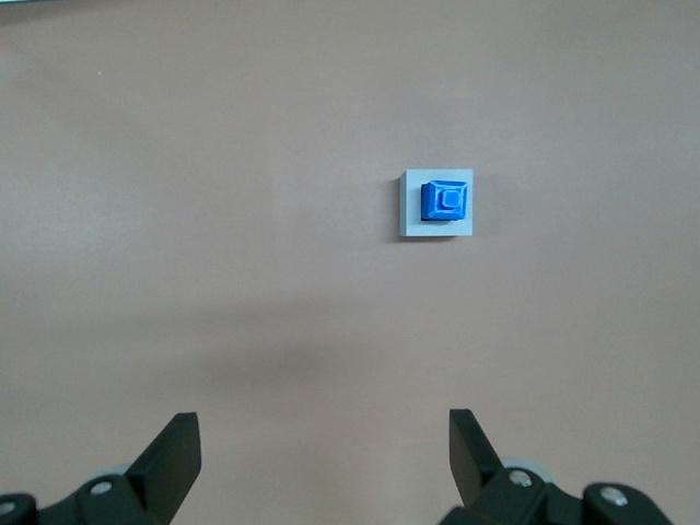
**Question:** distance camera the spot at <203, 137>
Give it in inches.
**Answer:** The spot at <203, 137> sits about 25.1 inches away.

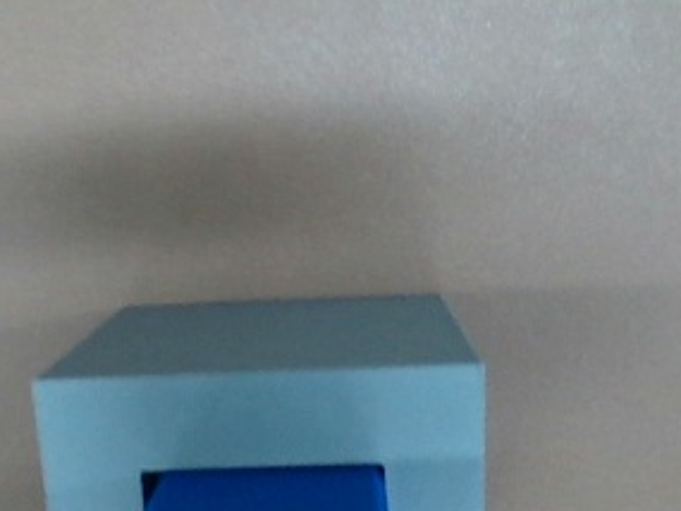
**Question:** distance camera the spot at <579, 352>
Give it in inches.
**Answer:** The spot at <579, 352> sits about 10.2 inches away.

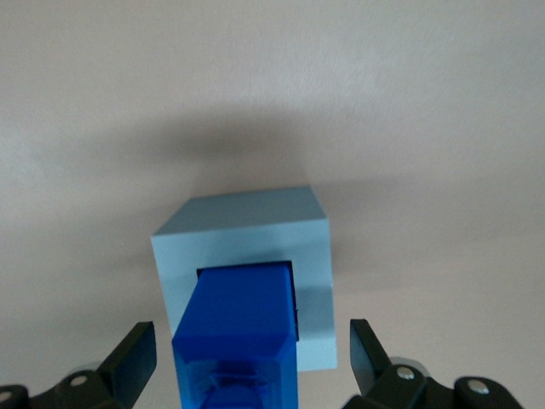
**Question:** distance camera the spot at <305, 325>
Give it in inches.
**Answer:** The spot at <305, 325> sits about 7.1 inches away.

